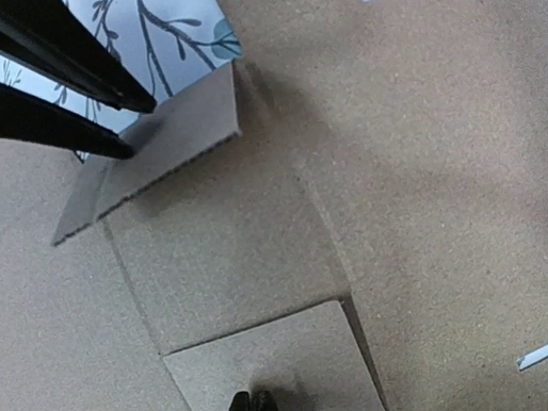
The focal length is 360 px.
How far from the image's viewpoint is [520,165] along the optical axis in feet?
0.25

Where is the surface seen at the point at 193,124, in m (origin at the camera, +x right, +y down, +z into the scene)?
(-0.017, -0.018, 0.077)

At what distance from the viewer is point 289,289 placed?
92mm

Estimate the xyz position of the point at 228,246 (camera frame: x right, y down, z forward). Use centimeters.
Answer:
(-1.2, 1.1, 9.6)

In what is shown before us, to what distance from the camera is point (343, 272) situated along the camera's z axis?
0.09m

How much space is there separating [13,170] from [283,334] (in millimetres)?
118

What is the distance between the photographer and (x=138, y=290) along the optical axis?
10.4cm

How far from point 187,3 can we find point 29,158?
80 mm

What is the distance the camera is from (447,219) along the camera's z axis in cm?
8.2

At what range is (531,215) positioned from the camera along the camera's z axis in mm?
76

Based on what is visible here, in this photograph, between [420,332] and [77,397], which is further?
[77,397]

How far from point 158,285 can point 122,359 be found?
3.3cm

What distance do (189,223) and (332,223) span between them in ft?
0.13

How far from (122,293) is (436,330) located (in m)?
0.09

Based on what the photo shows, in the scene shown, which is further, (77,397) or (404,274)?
(77,397)

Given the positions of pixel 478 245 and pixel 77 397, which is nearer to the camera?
pixel 478 245

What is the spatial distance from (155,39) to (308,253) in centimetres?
7.8

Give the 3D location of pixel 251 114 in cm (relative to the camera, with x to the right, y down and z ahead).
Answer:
(-0.6, -2.4, 9.3)

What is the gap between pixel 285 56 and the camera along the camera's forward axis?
9.0 cm

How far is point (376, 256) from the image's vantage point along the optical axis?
86 millimetres

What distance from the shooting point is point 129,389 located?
10.7 cm
